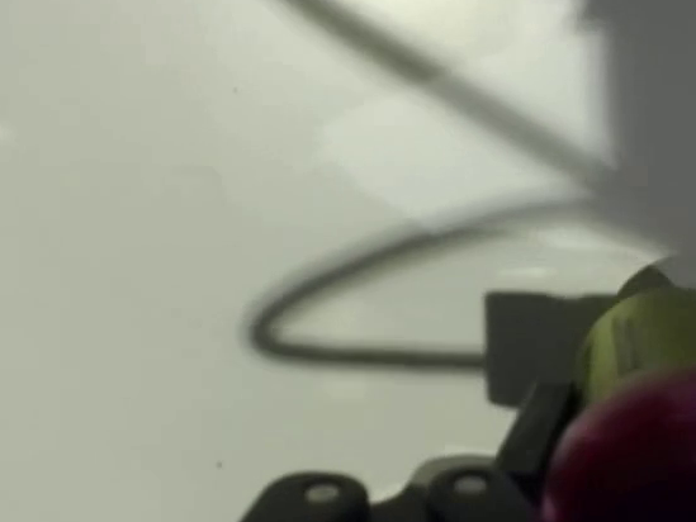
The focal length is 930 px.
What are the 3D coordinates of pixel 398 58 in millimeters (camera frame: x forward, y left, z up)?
(192, -11, 41)

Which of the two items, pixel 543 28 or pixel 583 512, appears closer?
pixel 583 512

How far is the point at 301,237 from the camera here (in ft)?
0.693

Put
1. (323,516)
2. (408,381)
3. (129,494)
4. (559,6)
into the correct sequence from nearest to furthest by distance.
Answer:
(323,516) → (559,6) → (408,381) → (129,494)

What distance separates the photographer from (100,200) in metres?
0.221

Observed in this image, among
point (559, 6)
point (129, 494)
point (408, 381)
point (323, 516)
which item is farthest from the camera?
point (129, 494)

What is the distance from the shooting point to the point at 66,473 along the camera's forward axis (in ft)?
0.821

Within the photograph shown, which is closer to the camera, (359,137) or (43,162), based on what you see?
(359,137)

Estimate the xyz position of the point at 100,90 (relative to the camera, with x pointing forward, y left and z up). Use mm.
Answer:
(211, 51, 36)

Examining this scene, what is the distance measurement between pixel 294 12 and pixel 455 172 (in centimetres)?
4.5

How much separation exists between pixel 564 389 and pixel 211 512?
4.83 inches

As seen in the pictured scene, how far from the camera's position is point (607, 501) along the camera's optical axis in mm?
121

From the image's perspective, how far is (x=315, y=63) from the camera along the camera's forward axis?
19.7cm

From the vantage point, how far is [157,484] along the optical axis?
24.5cm

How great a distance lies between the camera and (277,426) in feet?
0.756

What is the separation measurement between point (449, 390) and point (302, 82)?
0.251 feet

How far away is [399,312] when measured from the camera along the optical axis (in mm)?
212

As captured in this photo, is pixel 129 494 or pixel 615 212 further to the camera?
pixel 129 494

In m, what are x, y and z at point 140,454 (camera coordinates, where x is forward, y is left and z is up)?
(0.243, 0.051, -0.049)

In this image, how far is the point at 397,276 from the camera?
209 millimetres

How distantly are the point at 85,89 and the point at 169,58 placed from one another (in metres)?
0.020

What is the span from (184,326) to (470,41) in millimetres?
95

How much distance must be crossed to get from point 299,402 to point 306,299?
0.089 feet
